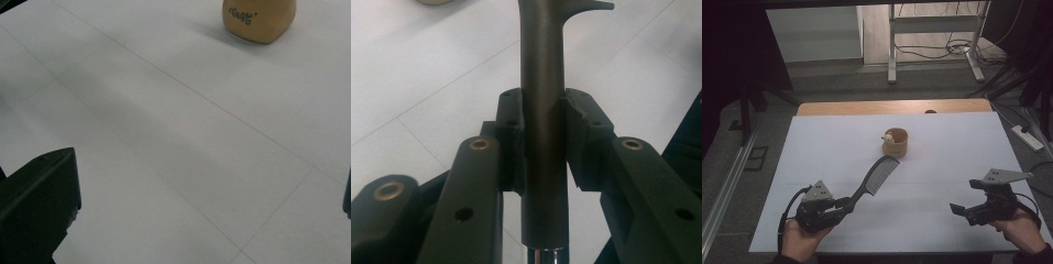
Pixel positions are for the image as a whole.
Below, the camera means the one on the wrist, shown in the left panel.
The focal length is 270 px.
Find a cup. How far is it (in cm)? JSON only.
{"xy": [258, 16], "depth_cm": 28.7}
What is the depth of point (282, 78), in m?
0.282
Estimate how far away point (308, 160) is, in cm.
22.6
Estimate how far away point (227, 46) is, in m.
0.324
